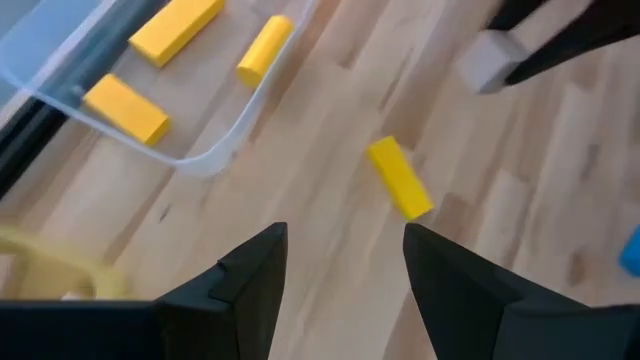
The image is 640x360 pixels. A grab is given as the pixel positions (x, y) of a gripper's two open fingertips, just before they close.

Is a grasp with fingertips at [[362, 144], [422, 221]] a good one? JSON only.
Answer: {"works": true}

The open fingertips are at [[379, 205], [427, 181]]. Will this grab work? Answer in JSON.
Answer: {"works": true}

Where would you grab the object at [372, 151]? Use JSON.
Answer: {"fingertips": [[375, 190], [416, 169]]}

